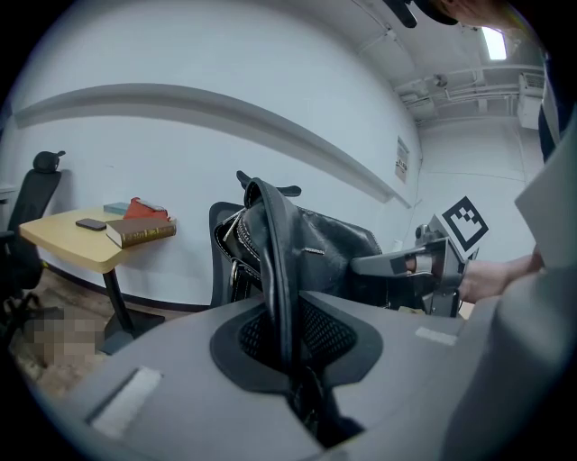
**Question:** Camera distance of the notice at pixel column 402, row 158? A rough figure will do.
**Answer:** 130 centimeters

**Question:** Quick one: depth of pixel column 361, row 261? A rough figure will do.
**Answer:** 17 centimeters

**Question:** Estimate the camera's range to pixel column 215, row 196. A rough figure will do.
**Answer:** 74 centimeters

